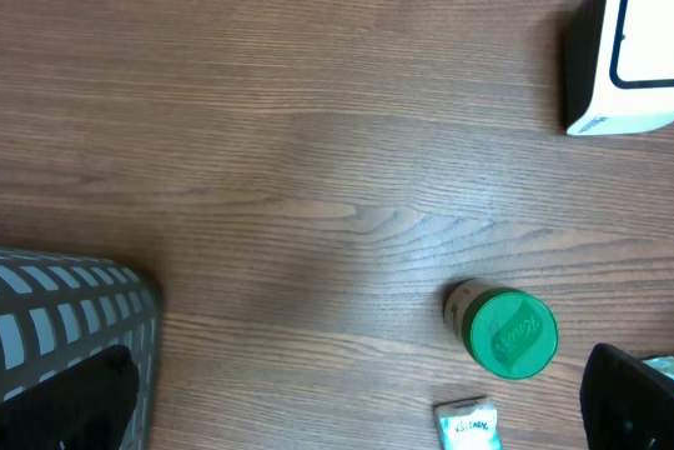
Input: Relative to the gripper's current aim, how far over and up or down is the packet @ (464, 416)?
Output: 11.5 cm right, 23.3 cm down
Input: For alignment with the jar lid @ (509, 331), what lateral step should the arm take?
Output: 12.9 cm right
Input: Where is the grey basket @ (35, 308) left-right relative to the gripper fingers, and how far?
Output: 14.9 cm left
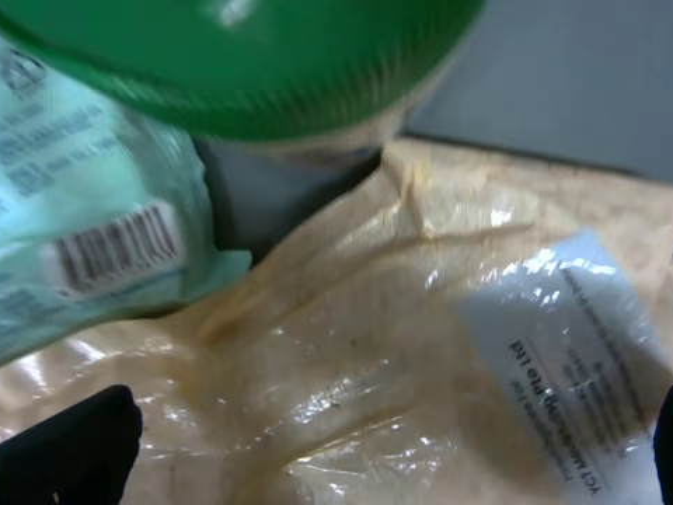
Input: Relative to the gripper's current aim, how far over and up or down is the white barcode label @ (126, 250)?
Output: 5.5 cm left, 2.7 cm up
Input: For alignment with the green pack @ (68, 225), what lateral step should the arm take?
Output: 6.8 cm left
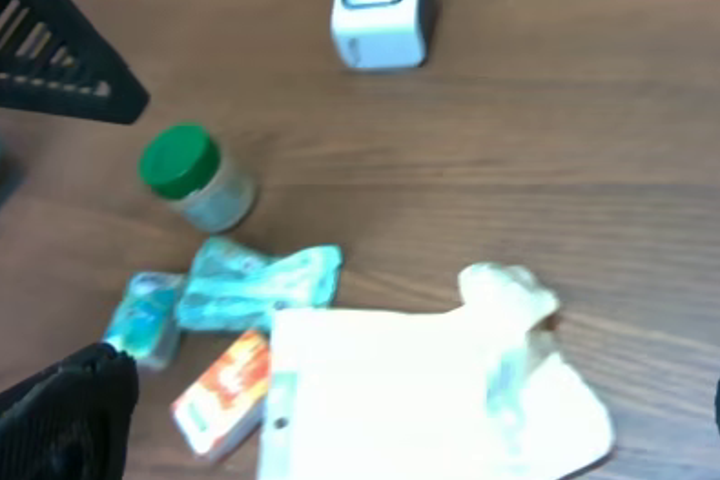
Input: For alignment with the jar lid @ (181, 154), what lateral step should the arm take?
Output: 21.5 cm left
